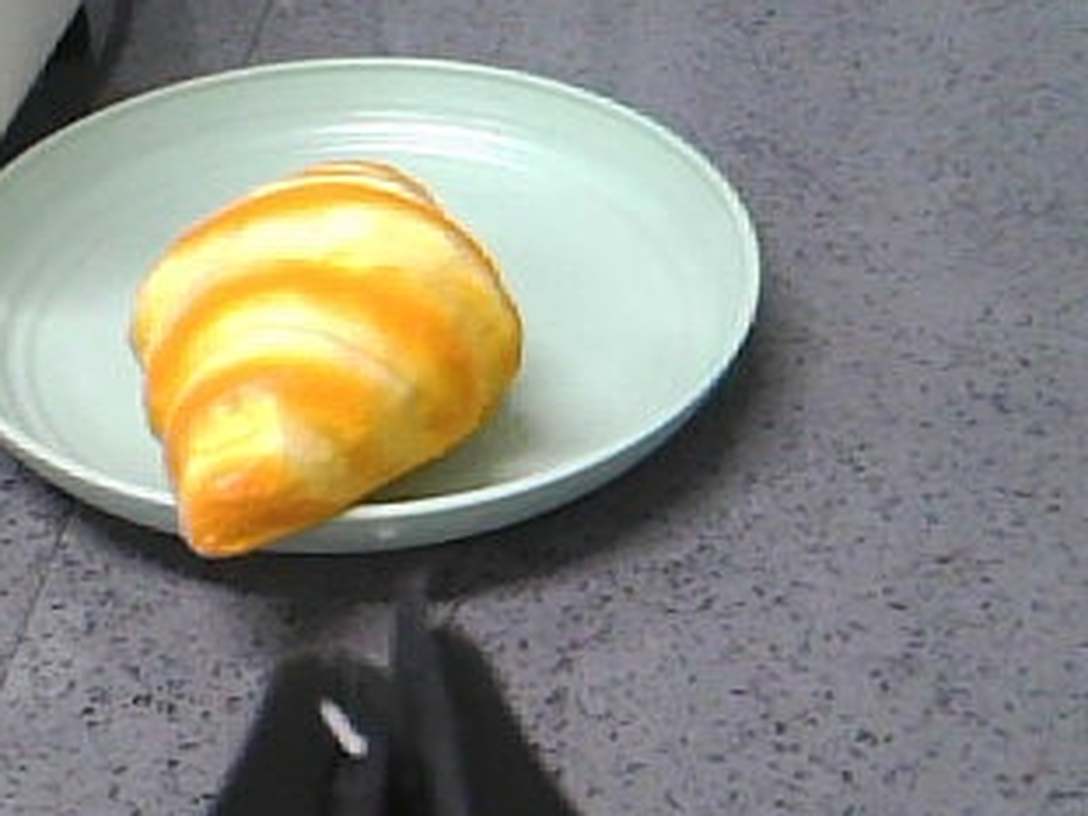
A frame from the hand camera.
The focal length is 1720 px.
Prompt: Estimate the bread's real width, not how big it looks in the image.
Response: Probably around 7.6 centimeters.

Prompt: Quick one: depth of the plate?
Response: Maybe 44.0 centimeters.

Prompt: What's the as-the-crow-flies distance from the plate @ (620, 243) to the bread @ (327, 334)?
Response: 13.5 centimeters

